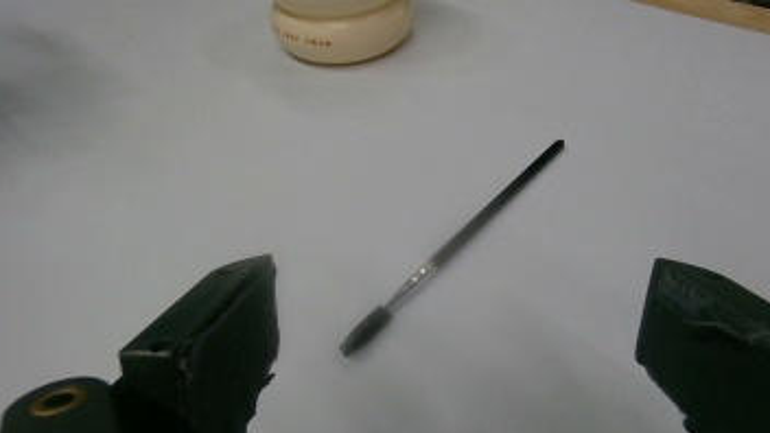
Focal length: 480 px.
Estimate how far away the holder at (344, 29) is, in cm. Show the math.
Physical span: about 9.4 cm
Opposite edges: (274, 32), (410, 32)
Apparent span = 410 - 274 = 136 px
Depth = focal length * physical span / apparent span = 480 * 9.4 / 136 = 33.2 cm
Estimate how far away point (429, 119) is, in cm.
28.8
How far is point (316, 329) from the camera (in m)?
0.20
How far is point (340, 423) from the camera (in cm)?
17.2
